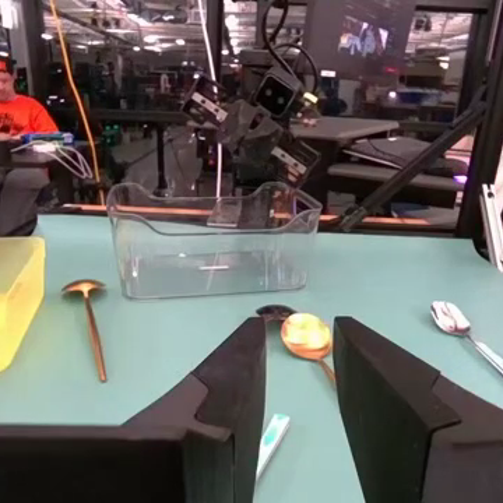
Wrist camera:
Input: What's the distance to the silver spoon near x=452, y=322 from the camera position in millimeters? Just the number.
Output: 485
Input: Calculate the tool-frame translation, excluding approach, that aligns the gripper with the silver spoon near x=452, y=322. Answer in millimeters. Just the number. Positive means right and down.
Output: (200, 176)
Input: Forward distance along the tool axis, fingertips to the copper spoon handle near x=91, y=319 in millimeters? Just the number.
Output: 317
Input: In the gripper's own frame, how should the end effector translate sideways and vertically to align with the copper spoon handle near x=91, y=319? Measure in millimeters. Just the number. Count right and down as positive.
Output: (-180, 163)
